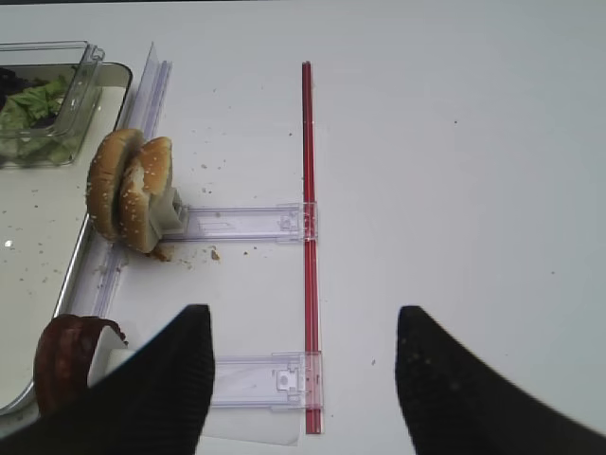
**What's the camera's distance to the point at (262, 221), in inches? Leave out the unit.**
16.1

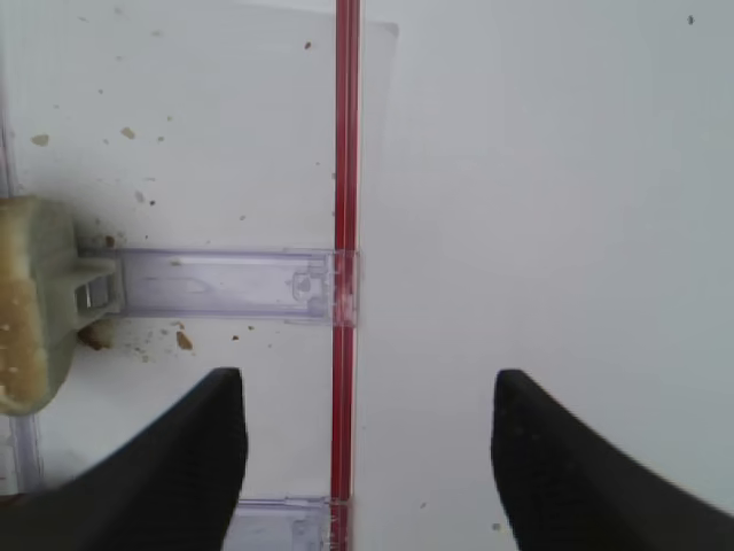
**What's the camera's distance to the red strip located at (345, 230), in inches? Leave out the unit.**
10.7

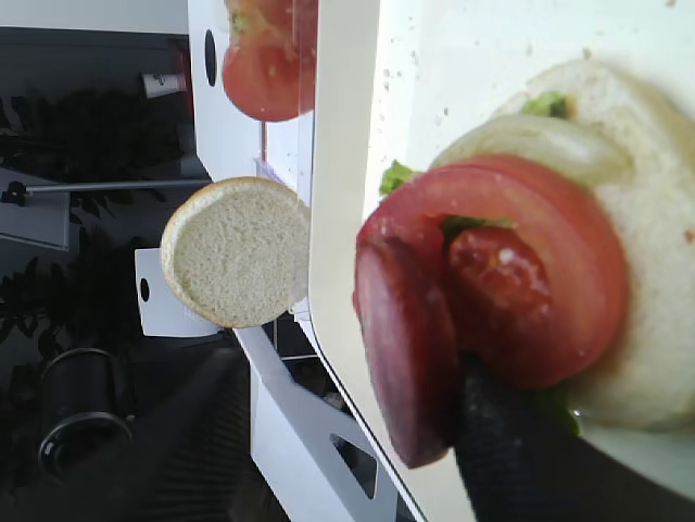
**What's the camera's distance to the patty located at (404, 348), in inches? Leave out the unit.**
4.3

